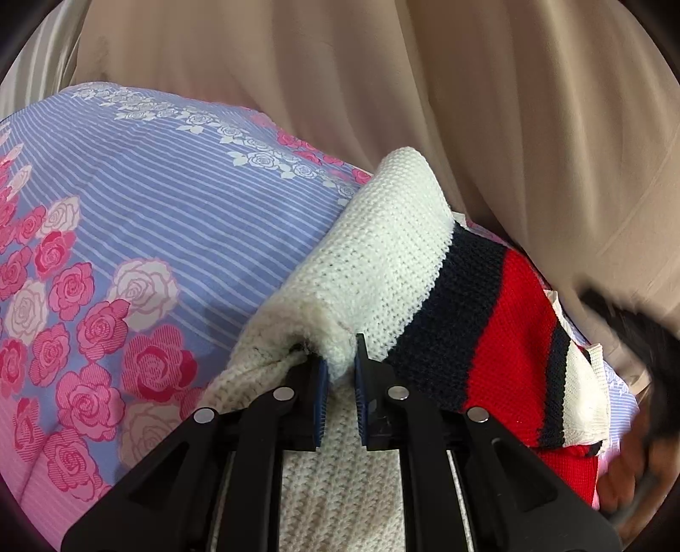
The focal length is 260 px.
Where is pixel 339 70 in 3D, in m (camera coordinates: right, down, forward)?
(0.000, -0.193, 0.189)

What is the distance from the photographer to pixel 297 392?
7.4 cm

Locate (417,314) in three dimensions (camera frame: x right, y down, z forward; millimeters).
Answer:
(40, 20, 128)

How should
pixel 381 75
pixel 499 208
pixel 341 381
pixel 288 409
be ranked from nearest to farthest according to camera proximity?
pixel 288 409 < pixel 341 381 < pixel 381 75 < pixel 499 208

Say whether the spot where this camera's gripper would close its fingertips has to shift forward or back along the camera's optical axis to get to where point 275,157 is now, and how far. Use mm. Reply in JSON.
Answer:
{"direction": "forward", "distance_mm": 46}

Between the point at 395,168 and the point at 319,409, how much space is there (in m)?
0.147

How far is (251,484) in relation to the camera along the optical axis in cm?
4.0

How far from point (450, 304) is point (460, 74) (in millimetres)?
193

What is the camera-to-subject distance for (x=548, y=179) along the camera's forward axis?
0.171 m

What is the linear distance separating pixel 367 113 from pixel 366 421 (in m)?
0.251

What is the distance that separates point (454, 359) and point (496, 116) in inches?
7.94

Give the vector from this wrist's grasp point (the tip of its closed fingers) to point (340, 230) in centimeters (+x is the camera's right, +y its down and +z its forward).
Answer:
(0.1, -5.8, 0.0)

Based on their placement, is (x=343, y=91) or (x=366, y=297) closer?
(x=366, y=297)

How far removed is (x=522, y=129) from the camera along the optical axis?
0.512 ft

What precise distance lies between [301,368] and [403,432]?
0.042m

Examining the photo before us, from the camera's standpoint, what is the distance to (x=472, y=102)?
0.169 m

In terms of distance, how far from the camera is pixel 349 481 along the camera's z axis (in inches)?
3.19

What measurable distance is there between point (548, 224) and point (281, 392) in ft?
0.938

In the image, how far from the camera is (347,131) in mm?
240

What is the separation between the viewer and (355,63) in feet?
0.586

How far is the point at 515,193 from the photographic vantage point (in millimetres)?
209

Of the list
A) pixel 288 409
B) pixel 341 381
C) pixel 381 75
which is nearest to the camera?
pixel 288 409

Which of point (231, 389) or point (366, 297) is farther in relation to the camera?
point (366, 297)

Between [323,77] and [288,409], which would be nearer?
[288,409]

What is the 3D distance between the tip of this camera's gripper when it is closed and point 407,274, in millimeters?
51

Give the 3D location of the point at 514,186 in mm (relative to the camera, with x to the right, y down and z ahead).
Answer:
(173, -88, 204)

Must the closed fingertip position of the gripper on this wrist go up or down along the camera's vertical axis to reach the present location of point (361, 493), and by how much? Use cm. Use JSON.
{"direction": "down", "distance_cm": 5.4}
